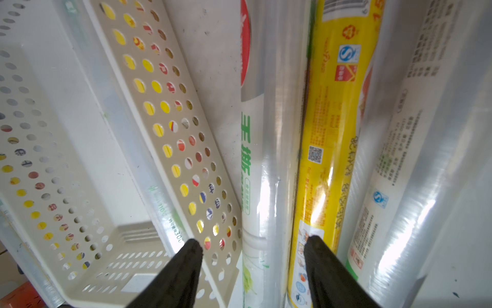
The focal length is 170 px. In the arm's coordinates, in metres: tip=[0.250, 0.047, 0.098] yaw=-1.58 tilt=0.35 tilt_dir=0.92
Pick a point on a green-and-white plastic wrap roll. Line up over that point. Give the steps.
Green-and-white plastic wrap roll: at (255, 160)
Going straight down, the gripper lands at: (265, 204)
Gap right in the picture ≈ -0.007 m
Gap up in the picture ≈ 0.034 m
Picture right, in the arm's axes = (cos(yaw), sin(yaw)) = (cos(-1.58), sin(-1.58)) = (-0.009, -1.000)
Picture up, in the arm's axes = (-sin(yaw), cos(yaw)) = (1.000, -0.009)
Move = gap right × picture right + gap up × picture up = -0.007 × (-0.009, -1.000) + 0.034 × (1.000, -0.009) = (0.034, 0.007) m
Target = tip + move = (0.250, 0.047) + (0.034, 0.007) = (0.284, 0.054) m
Length of the move = √(0.034² + 0.007²) = 0.035 m
Lined up already (within 0.02 m)? 0.035 ≥ 0.02, so no
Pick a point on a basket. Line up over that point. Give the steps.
Basket: at (164, 128)
Going straight down, the gripper lands at: (265, 204)
Gap right in the picture ≈ -0.078 m
Gap up in the picture ≈ 0.055 m
Picture right, in the arm's axes = (cos(yaw), sin(yaw)) = (cos(-1.58), sin(-1.58)) = (-0.009, -1.000)
Picture up, in the arm's axes = (-sin(yaw), cos(yaw)) = (1.000, -0.009)
Move = gap right × picture right + gap up × picture up = -0.078 × (-0.009, -1.000) + 0.055 × (1.000, -0.009) = (0.056, 0.078) m
Target = tip + move = (0.250, 0.047) + (0.056, 0.078) = (0.306, 0.125) m
Length of the move = √(0.056² + 0.078²) = 0.096 m
Lined up already (within 0.02 m)? 0.096 ≥ 0.02, so no
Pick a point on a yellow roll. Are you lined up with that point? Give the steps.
Yellow roll: at (327, 133)
Going straight down, the gripper lands at: (265, 204)
Gap right in the picture ≈ 0.041 m
Gap up in the picture ≈ 0.054 m
Picture right, in the arm's axes = (cos(yaw), sin(yaw)) = (cos(-1.58), sin(-1.58)) = (-0.009, -1.000)
Picture up, in the arm's axes = (-sin(yaw), cos(yaw)) = (1.000, -0.009)
Move = gap right × picture right + gap up × picture up = 0.041 × (-0.009, -1.000) + 0.054 × (1.000, -0.009) = (0.054, -0.041) m
Target = tip + move = (0.250, 0.047) + (0.054, -0.041) = (0.304, 0.006) m
Length of the move = √(0.054² + (-0.041)²) = 0.068 m
Lined up (within 0.02 m)? 0.068 ≥ 0.02, so no
